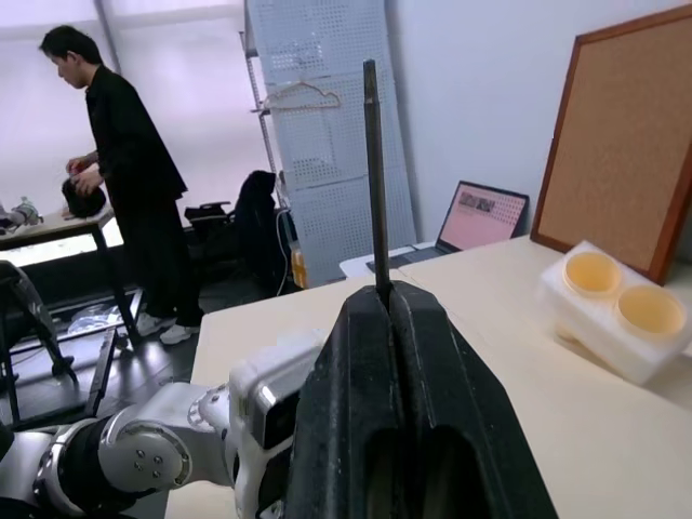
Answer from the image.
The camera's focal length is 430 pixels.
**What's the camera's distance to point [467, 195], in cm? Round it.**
119

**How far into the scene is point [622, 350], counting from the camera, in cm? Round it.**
41

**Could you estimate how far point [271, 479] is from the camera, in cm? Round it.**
19

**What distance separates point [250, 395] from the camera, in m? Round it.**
0.18

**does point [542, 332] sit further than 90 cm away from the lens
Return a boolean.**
False

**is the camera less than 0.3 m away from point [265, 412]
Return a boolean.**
True

